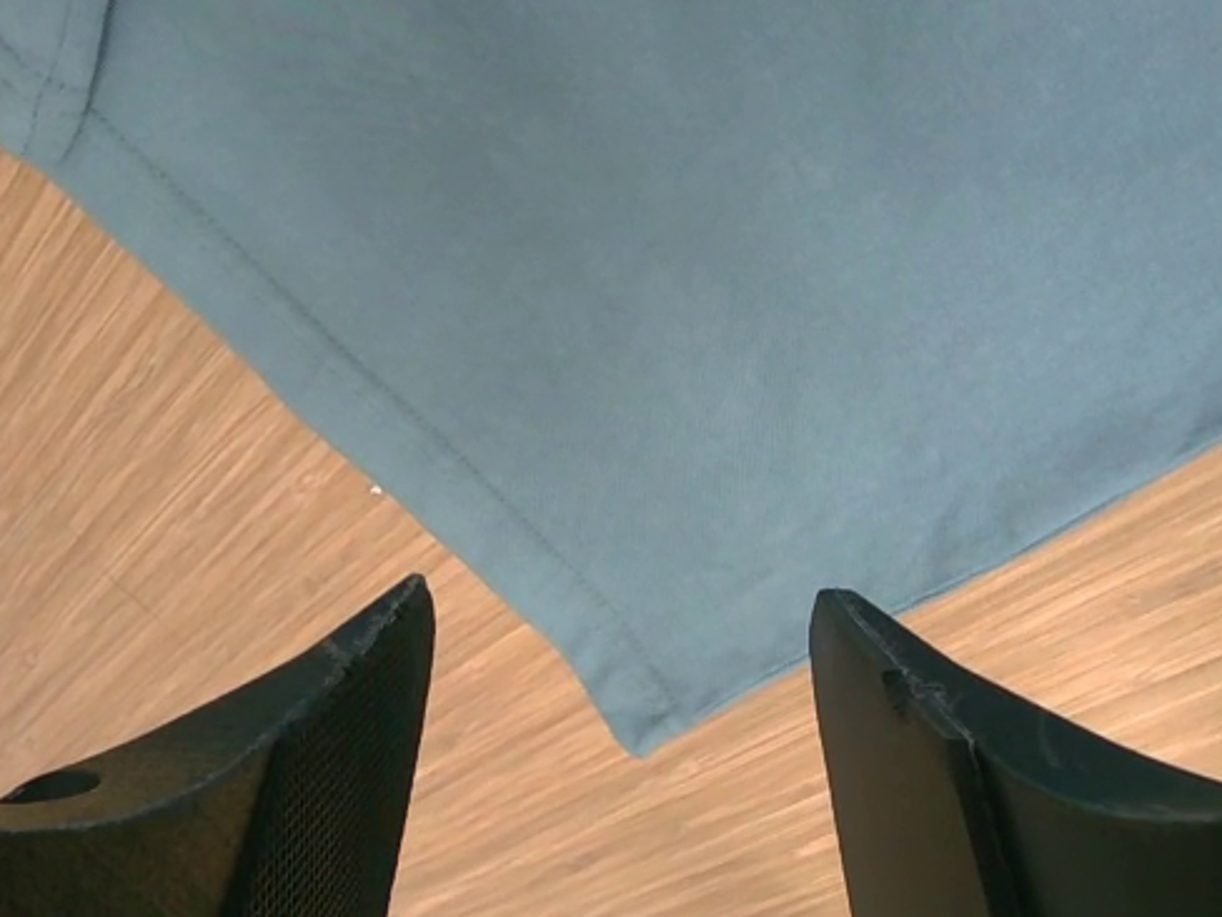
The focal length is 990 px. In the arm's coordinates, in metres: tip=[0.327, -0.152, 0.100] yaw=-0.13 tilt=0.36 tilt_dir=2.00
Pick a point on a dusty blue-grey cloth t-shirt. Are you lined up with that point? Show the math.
Dusty blue-grey cloth t-shirt: at (739, 241)
Where the gripper would land: (707, 354)
Gap right in the image ≈ 0.007 m
Gap up in the image ≈ 0.027 m
Image right, in the arm's axes = (cos(yaw), sin(yaw)) = (cos(-0.13), sin(-0.13)) = (0.992, -0.130)
Image up, in the arm's axes = (-sin(yaw), cos(yaw)) = (0.130, 0.992)
Move = gap right * image right + gap up * image up = 0.007 * (0.992, -0.130) + 0.027 * (0.130, 0.992) = (0.010, 0.026) m
New position = tip + move = (0.327, -0.152) + (0.010, 0.026) = (0.337, -0.126) m
Length of the move = sqrt(0.010^2 + 0.026^2) = 0.028 m
Lined up (within 0.02 m)? 0.028 >= 0.02, so no
